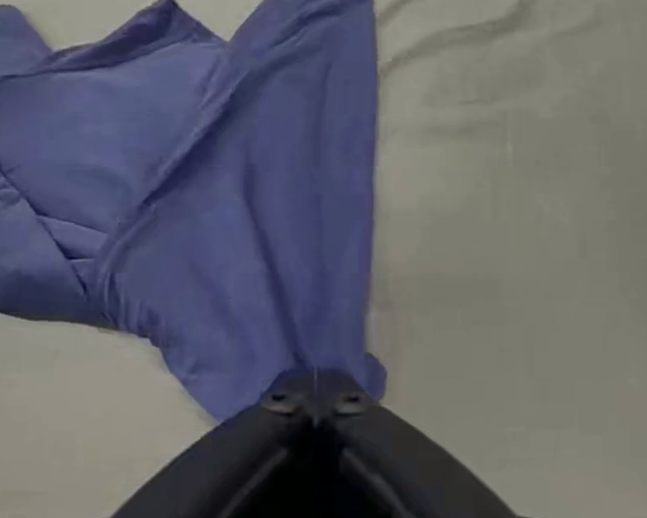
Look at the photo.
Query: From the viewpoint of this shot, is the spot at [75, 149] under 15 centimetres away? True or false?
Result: False.
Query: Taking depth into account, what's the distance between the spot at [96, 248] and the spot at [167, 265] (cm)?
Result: 4.8 centimetres.
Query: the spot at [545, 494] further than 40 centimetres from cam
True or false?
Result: False.
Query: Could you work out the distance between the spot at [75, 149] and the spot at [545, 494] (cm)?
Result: 36.3 centimetres.
